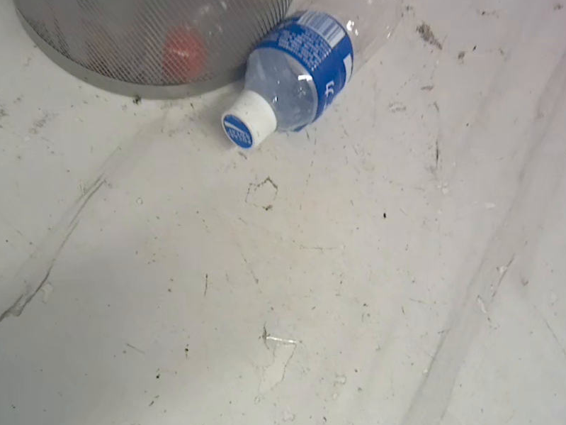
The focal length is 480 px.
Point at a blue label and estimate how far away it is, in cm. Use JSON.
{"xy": [310, 36], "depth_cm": 30.6}
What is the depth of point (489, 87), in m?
0.406
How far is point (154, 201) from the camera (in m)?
0.316
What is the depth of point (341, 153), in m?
0.355
